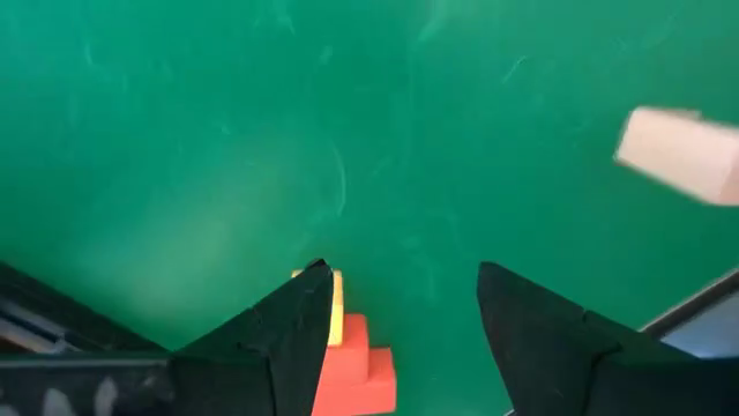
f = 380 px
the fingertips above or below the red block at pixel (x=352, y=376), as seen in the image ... above
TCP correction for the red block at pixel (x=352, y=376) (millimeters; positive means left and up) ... [26, -159]
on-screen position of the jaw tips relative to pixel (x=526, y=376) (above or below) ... above
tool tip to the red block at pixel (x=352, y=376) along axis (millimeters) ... 128
